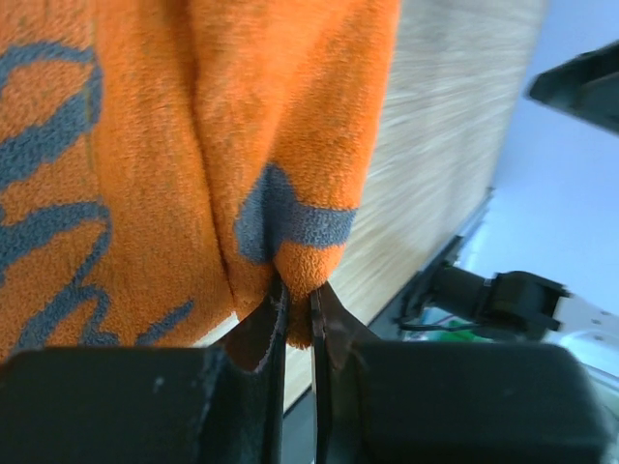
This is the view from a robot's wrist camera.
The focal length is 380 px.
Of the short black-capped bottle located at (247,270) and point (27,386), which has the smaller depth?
I can't find the short black-capped bottle in this picture.
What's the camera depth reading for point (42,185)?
9.2 centimetres
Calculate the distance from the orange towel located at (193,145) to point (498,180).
70.3 centimetres
